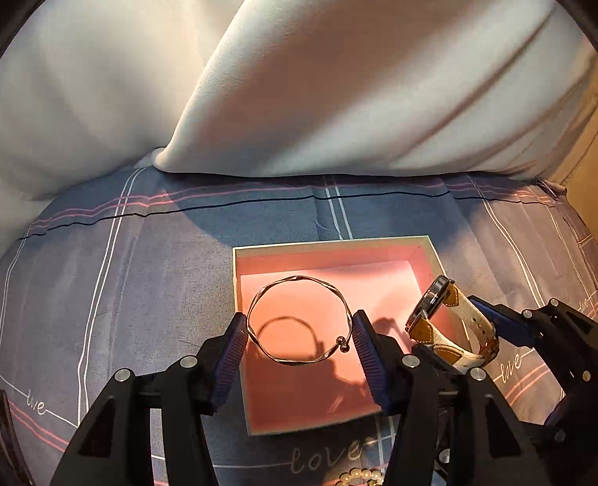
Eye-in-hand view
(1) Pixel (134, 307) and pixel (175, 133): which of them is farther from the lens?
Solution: pixel (134, 307)
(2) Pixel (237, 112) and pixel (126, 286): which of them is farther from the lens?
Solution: pixel (126, 286)
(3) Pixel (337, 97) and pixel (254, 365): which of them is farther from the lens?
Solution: pixel (254, 365)
